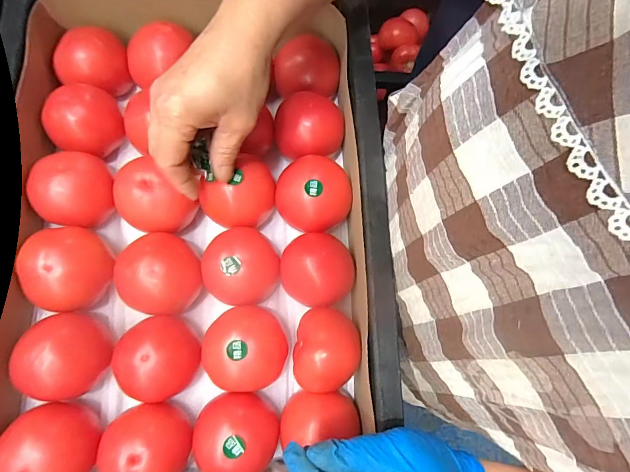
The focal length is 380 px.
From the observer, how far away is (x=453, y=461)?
25.9 centimetres

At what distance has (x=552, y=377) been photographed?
7.55 inches

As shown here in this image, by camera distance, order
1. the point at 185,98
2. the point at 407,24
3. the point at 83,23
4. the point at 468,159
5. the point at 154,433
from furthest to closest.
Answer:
the point at 407,24 > the point at 83,23 > the point at 154,433 > the point at 185,98 > the point at 468,159

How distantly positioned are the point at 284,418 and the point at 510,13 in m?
0.335

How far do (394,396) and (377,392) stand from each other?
1.4 centimetres

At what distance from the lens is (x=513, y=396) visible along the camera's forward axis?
223 millimetres

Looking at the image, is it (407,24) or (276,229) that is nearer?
(276,229)

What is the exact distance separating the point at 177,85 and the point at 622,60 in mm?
245

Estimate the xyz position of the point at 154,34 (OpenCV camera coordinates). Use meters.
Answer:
(-0.157, -0.197, 0.374)

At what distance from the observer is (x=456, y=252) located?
0.227 metres

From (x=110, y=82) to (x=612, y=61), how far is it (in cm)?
40.9

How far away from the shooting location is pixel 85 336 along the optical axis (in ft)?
1.028

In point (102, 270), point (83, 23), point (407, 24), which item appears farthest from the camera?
point (407, 24)

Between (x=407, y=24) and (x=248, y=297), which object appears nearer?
(x=248, y=297)

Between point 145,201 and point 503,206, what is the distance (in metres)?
0.287

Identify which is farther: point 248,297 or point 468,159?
point 248,297

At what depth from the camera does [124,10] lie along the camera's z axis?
0.380 metres

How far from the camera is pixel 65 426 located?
0.297 m

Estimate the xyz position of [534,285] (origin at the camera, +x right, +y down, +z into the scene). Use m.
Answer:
(0.111, 0.025, 0.194)

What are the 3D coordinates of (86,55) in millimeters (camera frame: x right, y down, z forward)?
(-223, -176, 374)

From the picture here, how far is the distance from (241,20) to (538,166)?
21.4cm

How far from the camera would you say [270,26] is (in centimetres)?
27.2

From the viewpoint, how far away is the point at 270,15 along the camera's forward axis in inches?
10.59
